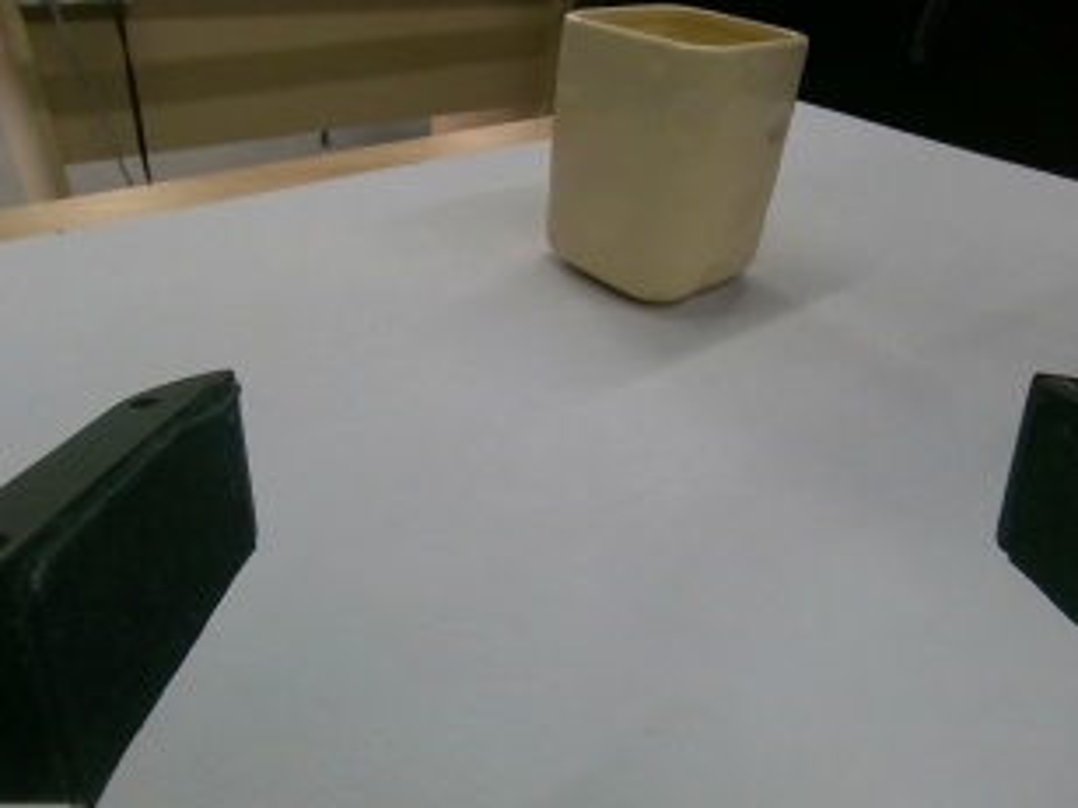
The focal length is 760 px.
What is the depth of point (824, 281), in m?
0.381
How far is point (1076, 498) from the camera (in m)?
0.083
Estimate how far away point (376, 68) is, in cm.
169.0
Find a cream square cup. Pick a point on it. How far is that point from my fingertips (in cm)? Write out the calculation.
Where the fingertips would meet: at (613, 401), depth ≈ 11.2 cm
Cream square cup: at (677, 75), depth ≈ 28.3 cm
Ahead = object depth − fingertip depth = 28.3 − 11.2 = 17.1 cm
Right of the fingertips ≈ 3.9 cm
Down from the fingertips ≈ -11.9 cm
Straight-line distance = √(ahead² + right² + down²) = √(17.1² + 3.9² + (-11.9)²) = 21.2 cm
